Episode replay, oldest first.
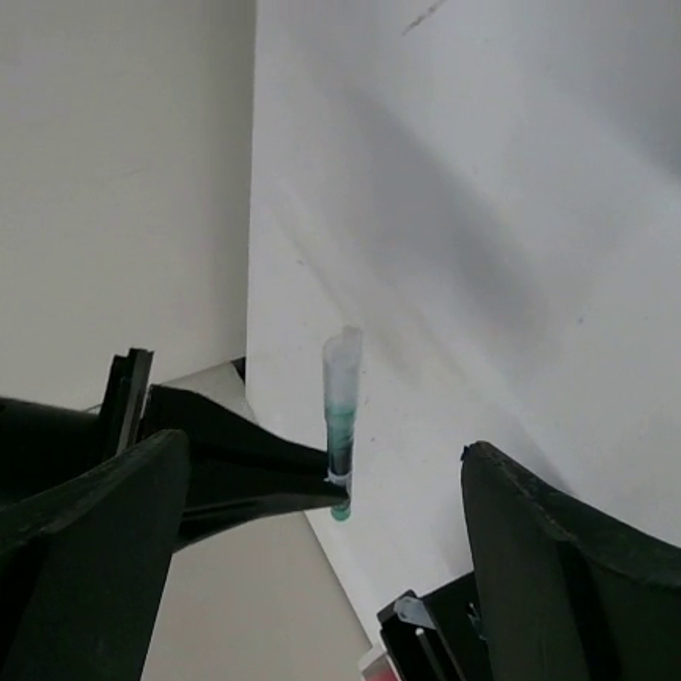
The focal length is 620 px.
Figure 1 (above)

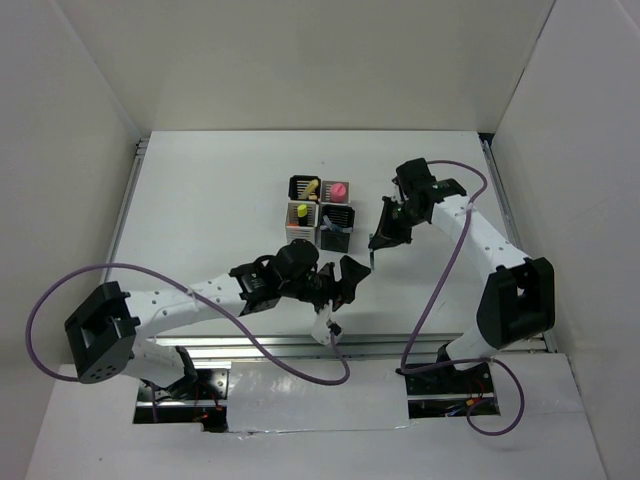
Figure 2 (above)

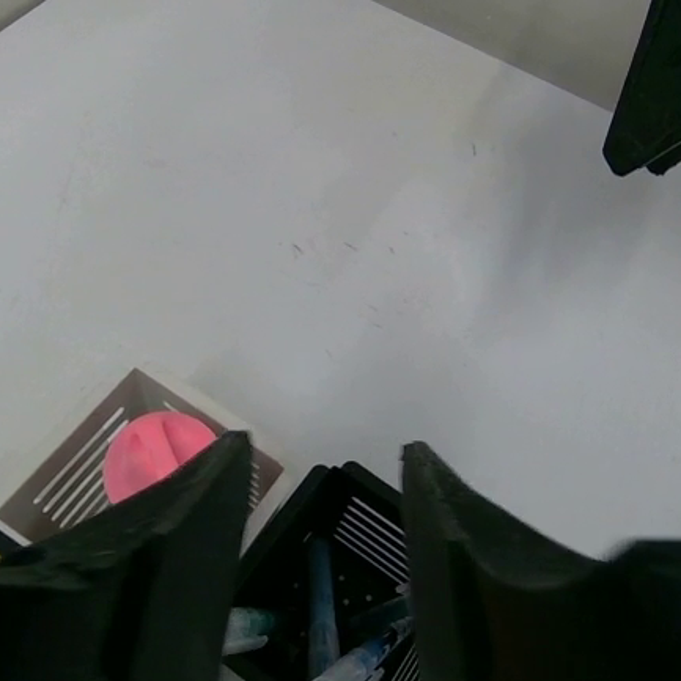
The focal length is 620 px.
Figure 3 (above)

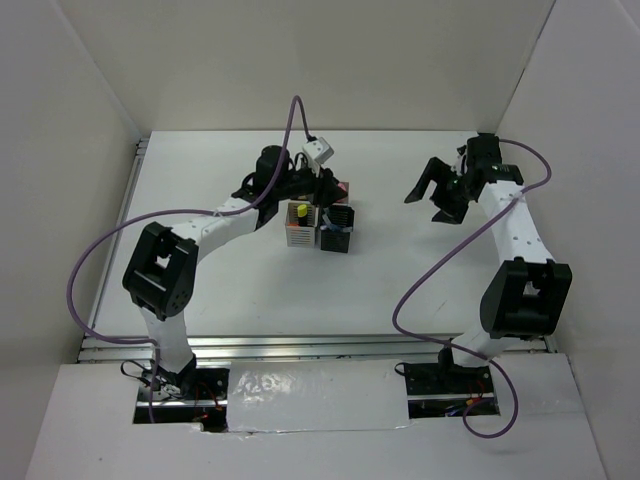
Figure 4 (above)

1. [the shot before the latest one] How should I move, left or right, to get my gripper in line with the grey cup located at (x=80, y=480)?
left
